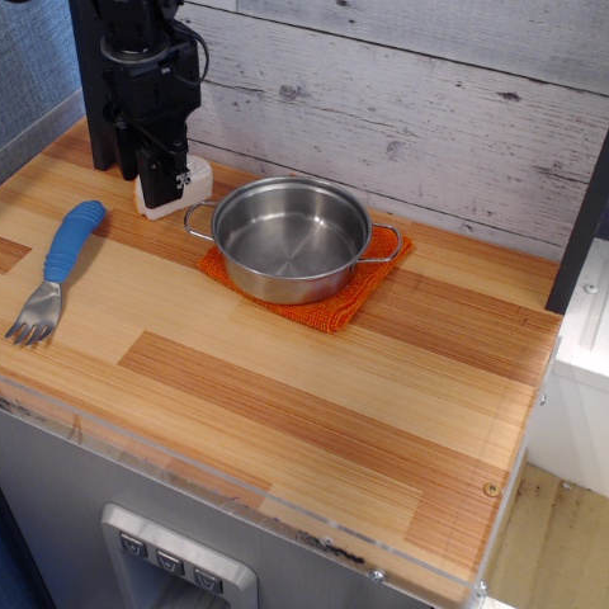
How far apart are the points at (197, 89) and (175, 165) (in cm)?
5.3
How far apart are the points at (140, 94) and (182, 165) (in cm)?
4.8
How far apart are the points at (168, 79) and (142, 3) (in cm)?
5.5
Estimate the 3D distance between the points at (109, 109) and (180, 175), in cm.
7.6
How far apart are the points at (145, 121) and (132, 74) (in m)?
0.034
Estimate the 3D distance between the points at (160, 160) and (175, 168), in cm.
1.5
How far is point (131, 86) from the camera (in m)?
0.458
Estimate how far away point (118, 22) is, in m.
0.433
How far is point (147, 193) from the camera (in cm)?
50.9
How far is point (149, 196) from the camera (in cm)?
50.9
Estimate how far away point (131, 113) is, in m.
0.478
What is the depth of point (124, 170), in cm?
54.1
